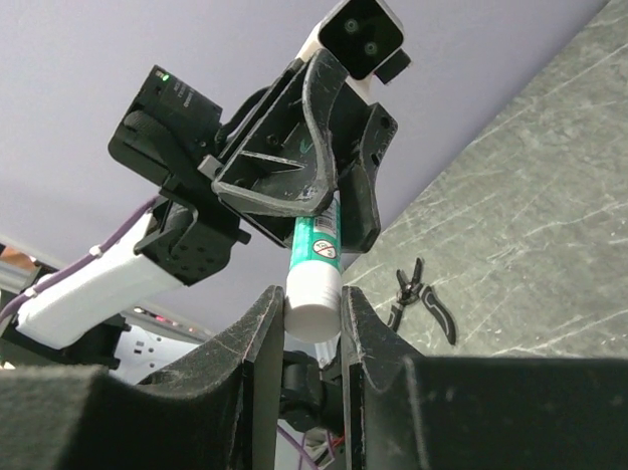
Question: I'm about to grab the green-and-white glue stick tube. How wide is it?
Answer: Roughly 18 mm.

